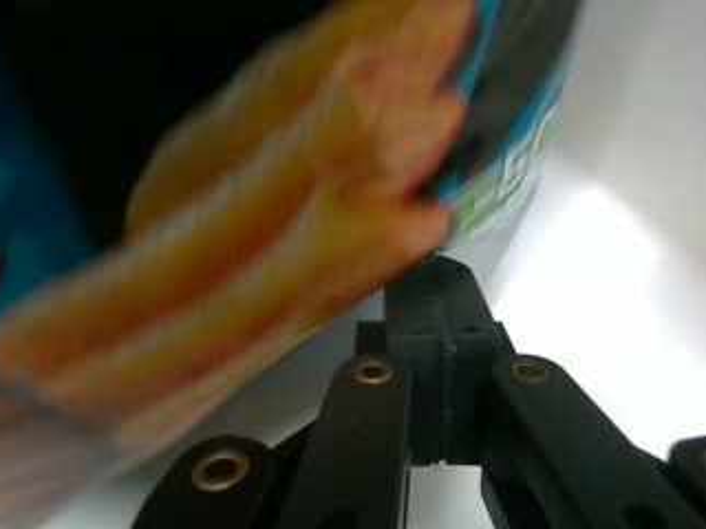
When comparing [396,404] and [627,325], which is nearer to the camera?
[396,404]

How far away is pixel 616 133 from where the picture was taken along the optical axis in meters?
0.130

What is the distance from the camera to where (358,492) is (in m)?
0.051

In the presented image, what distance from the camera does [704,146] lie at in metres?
0.113

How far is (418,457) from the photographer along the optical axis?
8.1 centimetres

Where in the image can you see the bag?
[274,221]

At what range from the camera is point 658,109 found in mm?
117

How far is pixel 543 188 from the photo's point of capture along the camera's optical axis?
5.78 inches

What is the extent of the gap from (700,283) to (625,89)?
0.197ft

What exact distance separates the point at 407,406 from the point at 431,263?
0.179 feet

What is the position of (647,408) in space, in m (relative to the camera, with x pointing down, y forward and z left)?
(0.038, 0.122, -0.078)

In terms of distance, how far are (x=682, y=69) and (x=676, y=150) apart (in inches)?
0.85

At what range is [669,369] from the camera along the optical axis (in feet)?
0.412

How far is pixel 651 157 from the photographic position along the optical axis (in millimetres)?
126

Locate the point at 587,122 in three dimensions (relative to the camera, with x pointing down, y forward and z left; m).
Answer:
(-0.042, 0.136, -0.069)

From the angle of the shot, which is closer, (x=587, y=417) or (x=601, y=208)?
(x=587, y=417)

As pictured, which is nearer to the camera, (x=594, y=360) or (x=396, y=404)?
(x=396, y=404)

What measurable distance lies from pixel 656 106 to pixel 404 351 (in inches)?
3.74
